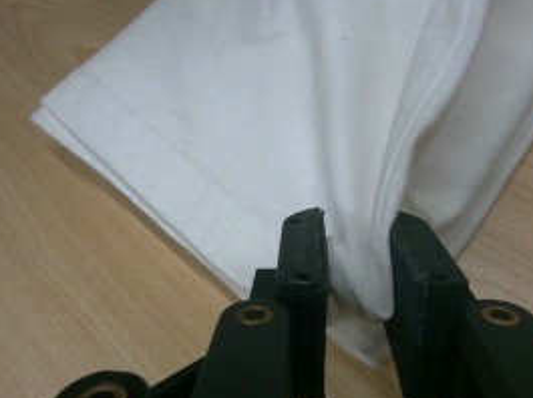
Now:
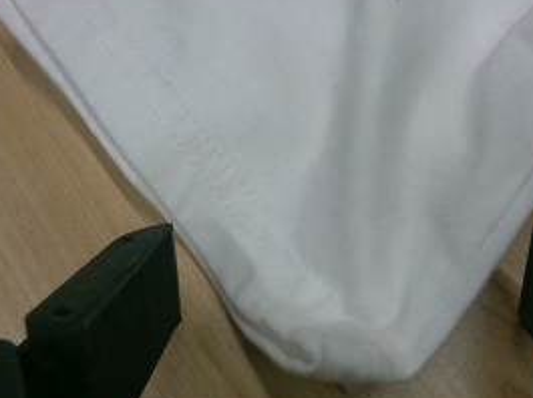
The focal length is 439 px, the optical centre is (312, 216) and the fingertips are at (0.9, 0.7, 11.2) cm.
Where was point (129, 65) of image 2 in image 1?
[153, 146]
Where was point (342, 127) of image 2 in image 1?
[327, 154]
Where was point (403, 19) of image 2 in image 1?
[352, 53]
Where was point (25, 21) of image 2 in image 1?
[68, 131]
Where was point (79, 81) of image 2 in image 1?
[118, 168]
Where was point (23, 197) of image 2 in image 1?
[94, 269]
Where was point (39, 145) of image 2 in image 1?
[97, 225]
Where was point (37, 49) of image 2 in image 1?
[81, 150]
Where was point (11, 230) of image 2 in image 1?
[90, 296]
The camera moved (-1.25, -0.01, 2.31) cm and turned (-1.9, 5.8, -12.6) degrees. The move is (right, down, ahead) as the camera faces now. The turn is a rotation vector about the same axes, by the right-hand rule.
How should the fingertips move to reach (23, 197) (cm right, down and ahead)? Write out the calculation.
Match in image 1: (94, 269)
Lens distortion: small
Without the rotation = (94, 269) rotated by (1.9, -5.8, 12.6) degrees = (31, 200)
Shift in x = 31 − 23 = 8 px, too small to triangulate
Depth ≈ 12.5 cm
Right of the camera = (x − centre x) × depth / focal length = (23 − 312) × 12.5 / 439 = -8.2 cm
Down from the camera = (y − centre y) × depth / focal length = (197 − 216) × 12.5 / 439 = -0.5 cm
Offset = (right, down, depth) − fingertips = (-8.2, -0.5, 12.5) − (0.9, 0.7, 11.2) = (-9.1, -1.2, 1.3) cm
Would closing now pinch that exact spot? no
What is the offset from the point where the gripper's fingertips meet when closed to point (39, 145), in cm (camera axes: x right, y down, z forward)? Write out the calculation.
Match in image 1: (97, 225)
Lens distortion: small
Without the rotation = (97, 225) rotated by (1.9, -5.8, 12.6) degrees = (44, 156)
Shift in y = 156 − 145 = 11 px
Pixels from centre = 156 − 216 = -60 px
Depth = (focal length × move down − pixels from centre × move ahead) / shift = (439 × (-0.01) − (-60) × 2.31) / 11 = (-4.39 − (-138.6)) / 11 = 134.21 / 11 = 12.2 cm
Right of the camera = (x − centre x) × depth / focal length = (39 − 312) × 12.2 / 439 = -7.6 cm
Down from the camera = (y − centre y) × depth / focal length = (145 − 216) × 12.2 / 439 = -2.0 cm
Offset = (right, down, depth) − fingertips = (-7.6, -2.0, 12.2) − (0.9, 0.7, 11.2) = (-8.5, -2.7, 1.0) cm
Would closing now pinch that exact spot? no
